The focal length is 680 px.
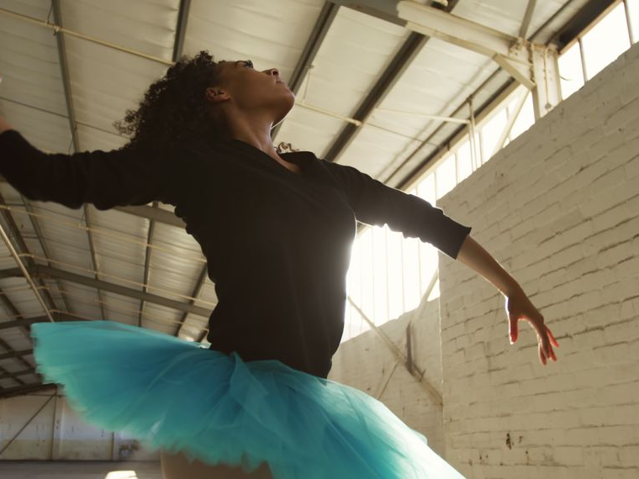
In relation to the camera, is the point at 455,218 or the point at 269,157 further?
the point at 455,218

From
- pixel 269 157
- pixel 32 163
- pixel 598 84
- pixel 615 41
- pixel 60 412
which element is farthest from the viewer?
pixel 60 412

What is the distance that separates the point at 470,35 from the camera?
476cm

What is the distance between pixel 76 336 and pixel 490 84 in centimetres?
522

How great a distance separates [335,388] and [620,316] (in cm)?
259

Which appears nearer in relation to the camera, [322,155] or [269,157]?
[269,157]

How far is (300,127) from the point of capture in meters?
6.80

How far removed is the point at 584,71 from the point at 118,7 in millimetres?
3587

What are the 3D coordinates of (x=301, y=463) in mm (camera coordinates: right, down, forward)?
(-23, 279, 847)

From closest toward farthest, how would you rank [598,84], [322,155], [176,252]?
[598,84], [322,155], [176,252]

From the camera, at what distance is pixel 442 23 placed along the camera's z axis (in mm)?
4704

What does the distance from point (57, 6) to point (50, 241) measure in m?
7.58

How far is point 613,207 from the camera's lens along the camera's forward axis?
10.8 ft

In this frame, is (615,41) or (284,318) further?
(615,41)

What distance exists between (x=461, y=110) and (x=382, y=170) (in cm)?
152

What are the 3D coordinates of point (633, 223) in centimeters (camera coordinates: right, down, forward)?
(145, -8, 317)

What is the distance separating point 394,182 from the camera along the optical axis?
7.66 metres

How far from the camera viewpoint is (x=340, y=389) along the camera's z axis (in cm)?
104

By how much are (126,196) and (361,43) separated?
4.79 metres

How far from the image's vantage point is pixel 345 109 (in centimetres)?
641

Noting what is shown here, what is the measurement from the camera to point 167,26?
5.59 m

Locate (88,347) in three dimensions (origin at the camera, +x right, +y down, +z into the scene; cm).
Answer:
(-37, 17, 109)

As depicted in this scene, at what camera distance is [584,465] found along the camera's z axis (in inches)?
133
